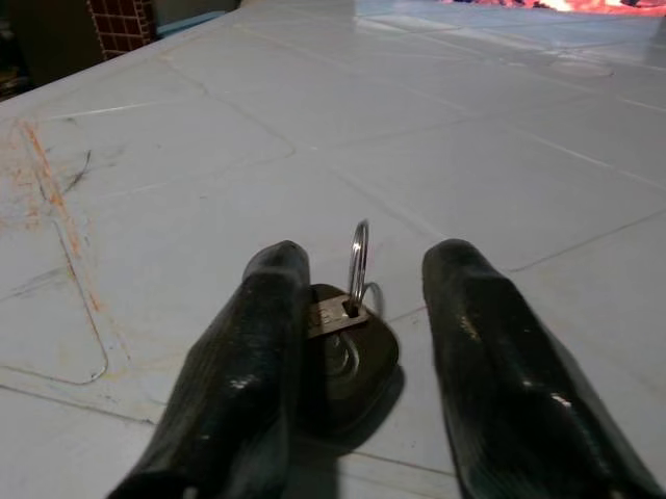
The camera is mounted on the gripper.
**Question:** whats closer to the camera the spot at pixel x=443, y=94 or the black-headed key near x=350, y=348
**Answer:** Comparing how far the spot at pixel x=443, y=94 and the black-headed key near x=350, y=348 are from the camera, the nearer is the black-headed key near x=350, y=348.

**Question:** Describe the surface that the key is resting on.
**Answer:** A whitish, scuffed surface with thin lines.

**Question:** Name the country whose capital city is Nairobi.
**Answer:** Nairobi is the capital of Kenya.

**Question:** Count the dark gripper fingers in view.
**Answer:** Two.

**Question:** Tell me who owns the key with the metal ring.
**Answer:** The photo can't show that.

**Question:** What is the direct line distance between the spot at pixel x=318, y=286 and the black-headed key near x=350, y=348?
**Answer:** The distance separating the spot at pixel x=318, y=286 and the black-headed key near x=350, y=348 is roughly 2.4 cm.

